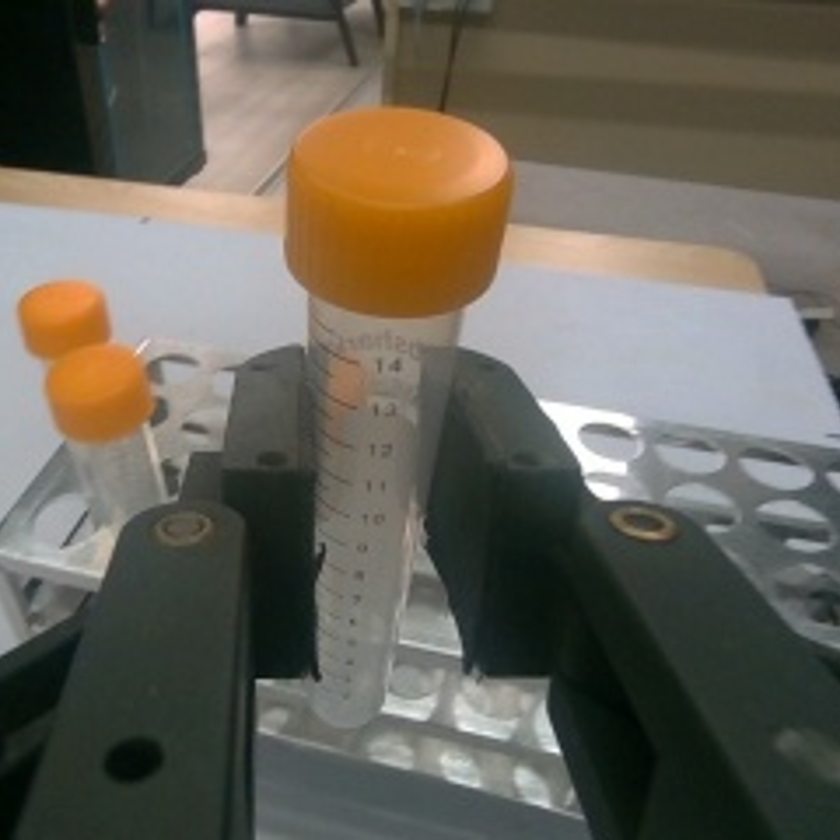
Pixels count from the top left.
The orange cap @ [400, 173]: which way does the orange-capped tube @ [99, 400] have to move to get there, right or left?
right
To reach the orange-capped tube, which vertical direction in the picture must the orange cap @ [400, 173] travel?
down
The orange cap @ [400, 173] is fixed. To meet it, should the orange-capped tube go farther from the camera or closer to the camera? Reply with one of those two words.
closer
